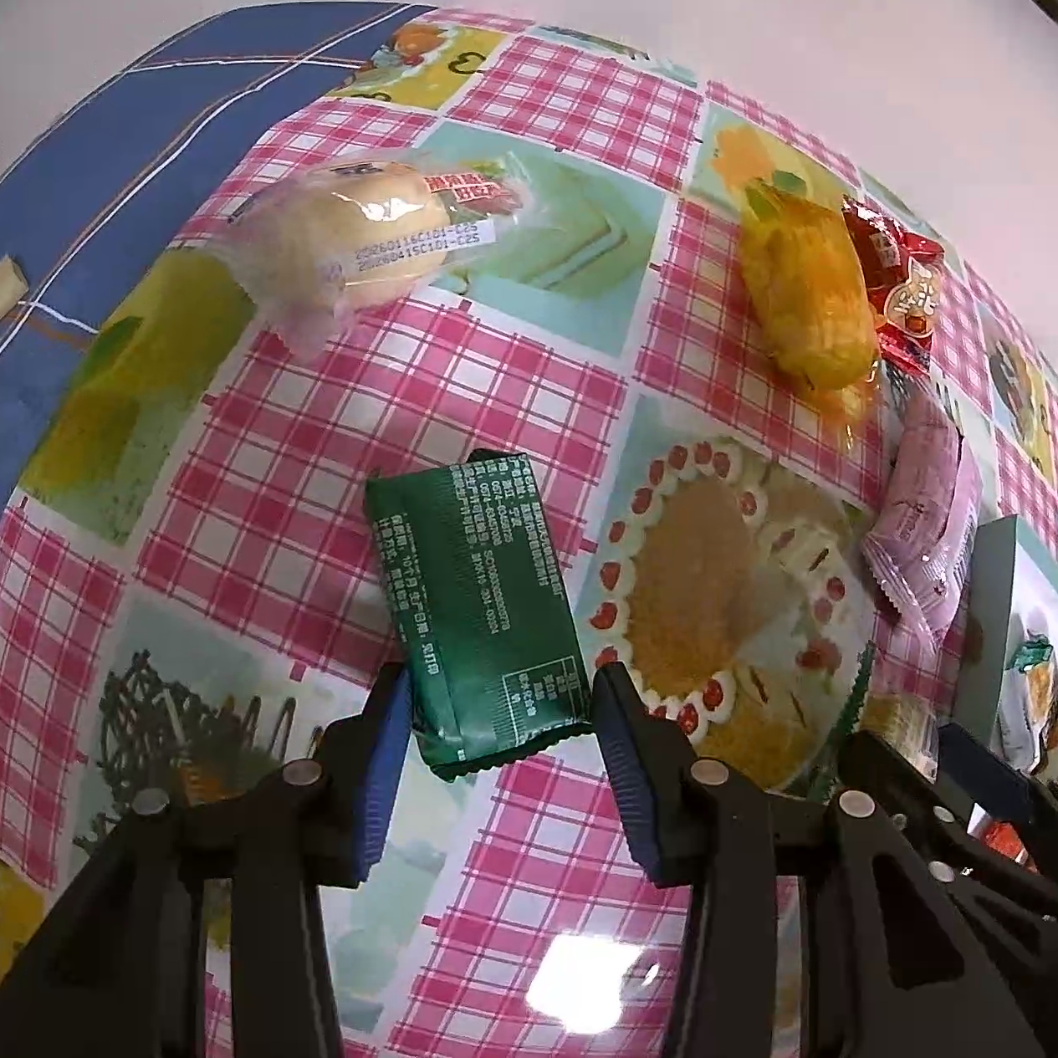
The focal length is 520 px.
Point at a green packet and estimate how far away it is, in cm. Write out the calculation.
Location: (472, 584)
Edge pixels: (443, 468), (514, 759)
Apparent size = sqrt((514 - 443)^2 + (759 - 468)^2) = 300 px
True size ≈ 7.0 cm
Depth = focal length * true size / apparent size = 520 * 7.0 / 300 = 12.1 cm
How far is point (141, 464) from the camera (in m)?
0.14
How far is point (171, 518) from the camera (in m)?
0.13
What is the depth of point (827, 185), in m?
0.21
